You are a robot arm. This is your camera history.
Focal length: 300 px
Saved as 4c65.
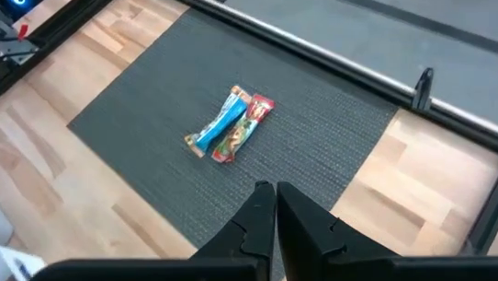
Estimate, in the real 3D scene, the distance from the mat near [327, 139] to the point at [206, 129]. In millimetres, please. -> 195
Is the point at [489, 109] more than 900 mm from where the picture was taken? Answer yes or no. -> yes
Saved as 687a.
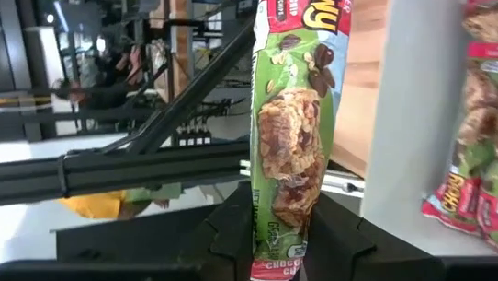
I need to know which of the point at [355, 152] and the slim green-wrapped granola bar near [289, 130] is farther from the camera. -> point at [355, 152]
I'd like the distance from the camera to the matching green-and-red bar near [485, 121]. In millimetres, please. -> 177
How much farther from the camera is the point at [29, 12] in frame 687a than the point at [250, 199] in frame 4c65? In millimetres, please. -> 3808
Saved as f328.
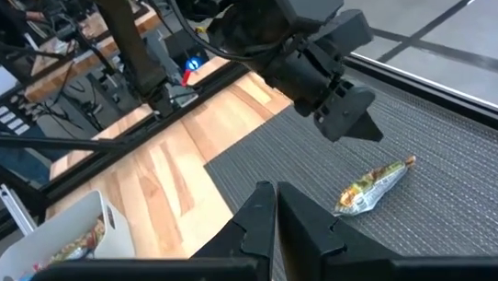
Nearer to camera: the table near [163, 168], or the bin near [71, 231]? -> bin
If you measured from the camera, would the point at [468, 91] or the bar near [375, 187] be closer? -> bar near [375, 187]
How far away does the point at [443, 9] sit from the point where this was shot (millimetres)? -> 2079
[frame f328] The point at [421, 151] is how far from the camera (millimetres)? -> 421
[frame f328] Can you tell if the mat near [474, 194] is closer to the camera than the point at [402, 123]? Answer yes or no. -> yes
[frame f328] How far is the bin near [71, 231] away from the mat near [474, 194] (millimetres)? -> 619
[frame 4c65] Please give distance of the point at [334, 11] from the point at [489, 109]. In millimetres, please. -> 957
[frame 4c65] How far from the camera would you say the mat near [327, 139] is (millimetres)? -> 466
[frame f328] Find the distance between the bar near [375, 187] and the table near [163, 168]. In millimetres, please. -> 420
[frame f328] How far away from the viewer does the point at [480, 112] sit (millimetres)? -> 410
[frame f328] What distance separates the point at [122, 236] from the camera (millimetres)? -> 486
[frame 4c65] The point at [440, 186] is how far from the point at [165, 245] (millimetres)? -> 398
